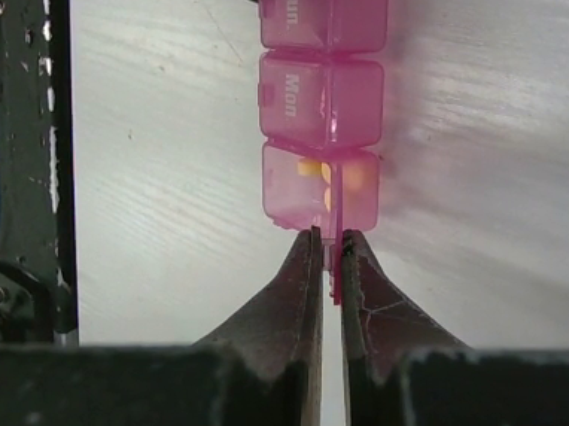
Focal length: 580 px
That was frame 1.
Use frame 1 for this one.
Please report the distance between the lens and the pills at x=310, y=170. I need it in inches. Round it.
7 inches.
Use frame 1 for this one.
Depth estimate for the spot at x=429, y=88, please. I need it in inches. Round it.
7 inches.
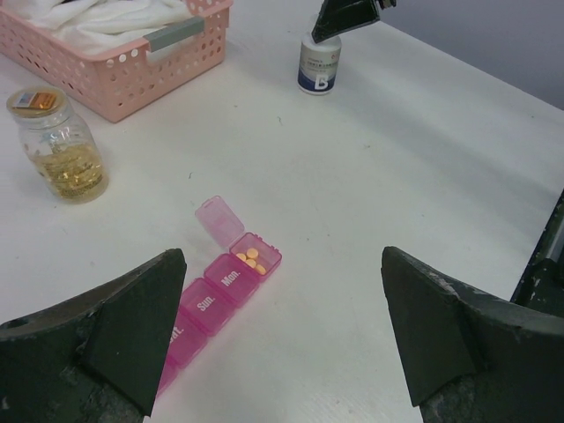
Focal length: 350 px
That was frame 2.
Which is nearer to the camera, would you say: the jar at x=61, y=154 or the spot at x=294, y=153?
The jar at x=61, y=154.
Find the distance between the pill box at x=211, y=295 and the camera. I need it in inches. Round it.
10 inches.
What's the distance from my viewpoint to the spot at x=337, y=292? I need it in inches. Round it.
11 inches.
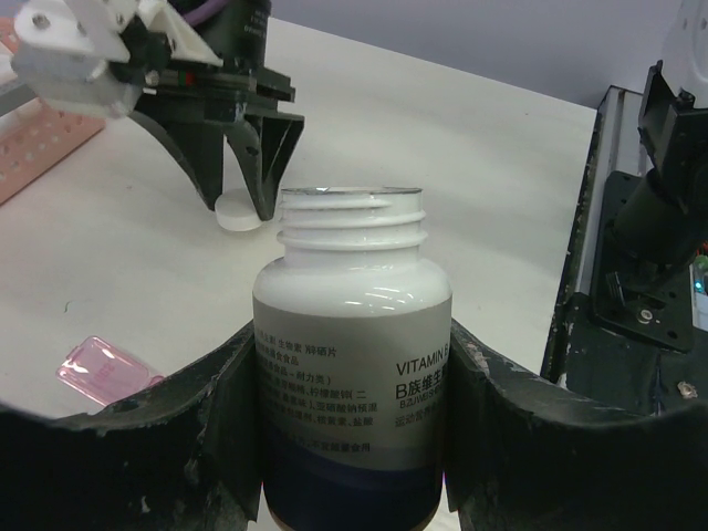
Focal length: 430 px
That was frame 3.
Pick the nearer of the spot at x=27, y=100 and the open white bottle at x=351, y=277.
The open white bottle at x=351, y=277.
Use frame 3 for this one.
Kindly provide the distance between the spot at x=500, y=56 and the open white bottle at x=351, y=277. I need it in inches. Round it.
24 inches.
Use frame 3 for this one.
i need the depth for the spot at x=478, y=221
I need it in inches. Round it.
15 inches.
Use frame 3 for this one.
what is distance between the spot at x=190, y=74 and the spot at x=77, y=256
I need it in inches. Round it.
7 inches.
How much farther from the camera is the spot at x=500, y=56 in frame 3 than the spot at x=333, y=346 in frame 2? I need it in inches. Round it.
13 inches.
